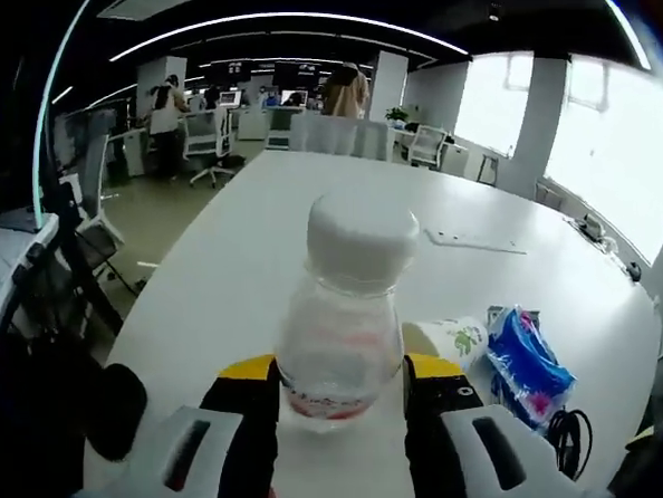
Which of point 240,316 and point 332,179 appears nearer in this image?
point 240,316

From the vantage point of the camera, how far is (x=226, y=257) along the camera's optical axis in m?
0.309

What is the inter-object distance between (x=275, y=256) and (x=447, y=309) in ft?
0.798

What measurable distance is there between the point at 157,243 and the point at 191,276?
1674 mm

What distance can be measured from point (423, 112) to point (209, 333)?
19.869 feet

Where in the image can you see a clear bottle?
(343,314)

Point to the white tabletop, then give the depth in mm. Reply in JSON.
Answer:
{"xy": [269, 235], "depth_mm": 366}

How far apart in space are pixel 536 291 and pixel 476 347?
0.985ft

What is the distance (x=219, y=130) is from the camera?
2205 mm

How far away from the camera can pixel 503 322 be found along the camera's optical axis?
0.205 meters

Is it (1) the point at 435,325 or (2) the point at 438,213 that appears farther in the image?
(2) the point at 438,213

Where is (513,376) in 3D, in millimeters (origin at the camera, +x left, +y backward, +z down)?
(-188, -162, 132)

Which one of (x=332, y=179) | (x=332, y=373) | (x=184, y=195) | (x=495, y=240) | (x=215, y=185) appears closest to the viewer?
(x=332, y=373)

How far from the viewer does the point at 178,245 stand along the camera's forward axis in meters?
0.316

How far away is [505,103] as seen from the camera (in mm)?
2347

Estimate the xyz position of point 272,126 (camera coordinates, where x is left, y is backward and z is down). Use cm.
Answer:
(68.5, -240.1, -140.7)

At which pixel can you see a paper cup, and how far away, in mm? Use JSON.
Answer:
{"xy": [455, 338], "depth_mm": 162}

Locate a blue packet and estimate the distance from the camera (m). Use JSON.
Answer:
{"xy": [525, 363], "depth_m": 0.164}

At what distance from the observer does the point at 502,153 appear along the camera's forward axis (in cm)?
254.1

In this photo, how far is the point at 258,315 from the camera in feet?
0.780

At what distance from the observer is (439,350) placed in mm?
151
